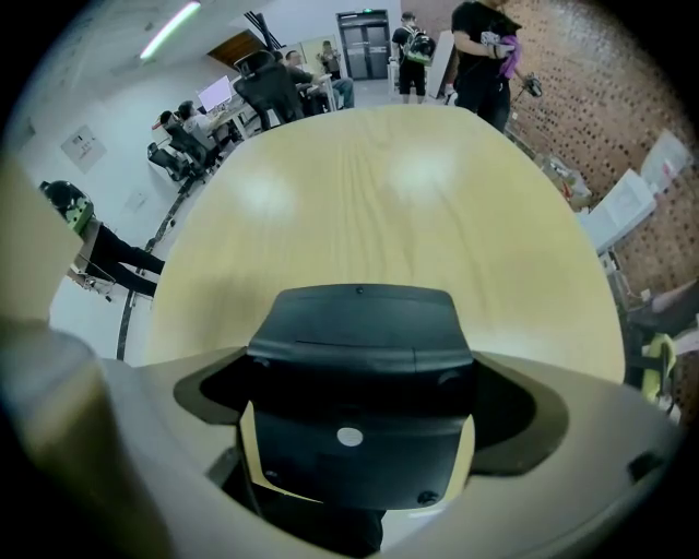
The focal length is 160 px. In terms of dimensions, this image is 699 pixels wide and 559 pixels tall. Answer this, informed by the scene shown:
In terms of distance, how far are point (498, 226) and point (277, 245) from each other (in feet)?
0.763

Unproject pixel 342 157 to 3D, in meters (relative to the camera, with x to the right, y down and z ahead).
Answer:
(-0.013, -0.174, 0.211)

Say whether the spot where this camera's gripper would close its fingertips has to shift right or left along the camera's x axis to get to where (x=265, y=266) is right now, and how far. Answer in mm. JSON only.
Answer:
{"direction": "left", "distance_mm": 78}

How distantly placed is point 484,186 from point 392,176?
0.395 ft

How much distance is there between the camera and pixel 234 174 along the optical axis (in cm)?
24.9

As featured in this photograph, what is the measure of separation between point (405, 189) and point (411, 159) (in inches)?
2.72

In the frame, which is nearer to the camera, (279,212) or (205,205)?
(279,212)

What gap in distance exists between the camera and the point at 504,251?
0.125 meters

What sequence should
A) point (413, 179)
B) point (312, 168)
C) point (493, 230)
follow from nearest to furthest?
point (493, 230), point (413, 179), point (312, 168)

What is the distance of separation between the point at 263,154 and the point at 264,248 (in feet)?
0.827

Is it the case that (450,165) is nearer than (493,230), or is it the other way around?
(493,230)

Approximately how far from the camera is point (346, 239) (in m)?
0.151

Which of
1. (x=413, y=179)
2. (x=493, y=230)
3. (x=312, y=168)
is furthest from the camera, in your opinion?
(x=312, y=168)

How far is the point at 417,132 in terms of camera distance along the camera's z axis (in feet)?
0.746

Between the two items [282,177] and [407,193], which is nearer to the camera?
[407,193]

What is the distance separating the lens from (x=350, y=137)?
23.9 centimetres

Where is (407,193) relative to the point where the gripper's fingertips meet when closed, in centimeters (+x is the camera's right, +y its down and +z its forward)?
(6.9, -14.5, 5.9)

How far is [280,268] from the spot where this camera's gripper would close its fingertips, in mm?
97

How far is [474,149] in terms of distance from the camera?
7.72 inches

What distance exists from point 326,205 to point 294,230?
0.146 ft

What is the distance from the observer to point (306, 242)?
15.6 centimetres

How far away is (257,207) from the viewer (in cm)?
19.0

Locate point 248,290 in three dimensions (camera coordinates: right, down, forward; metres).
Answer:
(-0.100, 0.014, 0.146)

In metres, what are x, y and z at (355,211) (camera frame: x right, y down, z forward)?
(0.004, -0.068, 0.163)

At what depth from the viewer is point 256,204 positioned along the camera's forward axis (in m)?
0.194

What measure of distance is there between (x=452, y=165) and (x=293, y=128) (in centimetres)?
37.0
